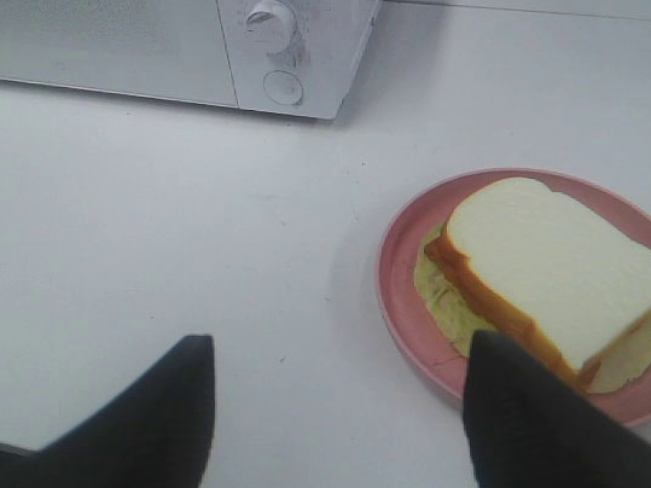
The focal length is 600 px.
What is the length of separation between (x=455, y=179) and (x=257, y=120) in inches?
8.23

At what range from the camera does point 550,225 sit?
0.397 m

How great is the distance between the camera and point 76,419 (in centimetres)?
38.4

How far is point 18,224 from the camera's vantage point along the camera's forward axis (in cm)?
49.4

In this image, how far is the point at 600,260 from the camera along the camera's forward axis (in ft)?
1.237

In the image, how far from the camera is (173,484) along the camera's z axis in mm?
96

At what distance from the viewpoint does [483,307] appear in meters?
0.379

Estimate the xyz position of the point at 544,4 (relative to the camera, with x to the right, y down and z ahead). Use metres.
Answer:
(0.251, -0.275, 0.683)

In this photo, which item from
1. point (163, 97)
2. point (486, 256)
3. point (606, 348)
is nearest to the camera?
point (606, 348)

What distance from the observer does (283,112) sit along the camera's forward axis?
54.4 cm

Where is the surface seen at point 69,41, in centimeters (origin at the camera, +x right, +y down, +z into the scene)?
(-22.7, -18.0, 54.1)

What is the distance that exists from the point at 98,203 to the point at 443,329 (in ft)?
0.984

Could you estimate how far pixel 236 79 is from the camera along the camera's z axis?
52.7 centimetres

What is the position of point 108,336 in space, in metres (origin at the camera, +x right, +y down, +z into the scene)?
(-0.148, 0.063, 0.421)

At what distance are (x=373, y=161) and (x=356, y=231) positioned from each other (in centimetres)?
8.2

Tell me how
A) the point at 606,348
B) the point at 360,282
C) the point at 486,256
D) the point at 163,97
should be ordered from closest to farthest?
the point at 606,348
the point at 486,256
the point at 360,282
the point at 163,97

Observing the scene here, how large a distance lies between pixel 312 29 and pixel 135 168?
0.642 ft

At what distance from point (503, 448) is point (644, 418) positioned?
0.921ft

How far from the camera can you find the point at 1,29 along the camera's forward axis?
548 millimetres

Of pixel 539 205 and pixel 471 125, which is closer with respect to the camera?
pixel 539 205

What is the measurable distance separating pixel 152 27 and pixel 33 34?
121 mm

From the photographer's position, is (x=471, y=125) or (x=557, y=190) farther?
(x=471, y=125)
